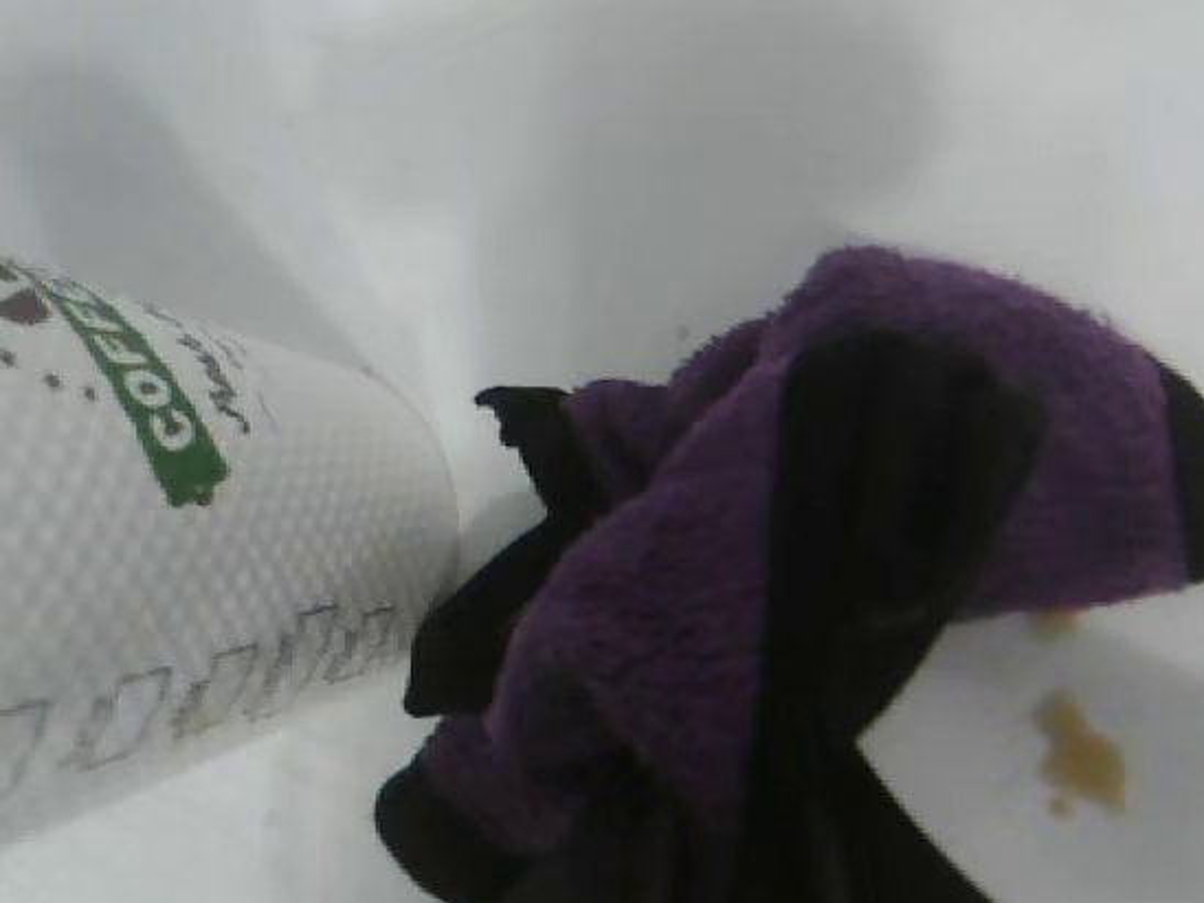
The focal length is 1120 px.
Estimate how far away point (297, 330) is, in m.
0.182
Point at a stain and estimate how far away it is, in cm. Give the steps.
Position in the image: (1082, 767)
Endpoints: (1072, 694), (1088, 801)
Span in pixels = √((1088 − 1072)² + (801 − 694)²) = 108 px
Real span ≈ 1.3 cm
Depth = focal length × real span ÷ span in pixels = 1120 × 1.3 ÷ 108 = 13.5 cm
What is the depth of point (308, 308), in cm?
18.2
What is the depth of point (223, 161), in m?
0.190
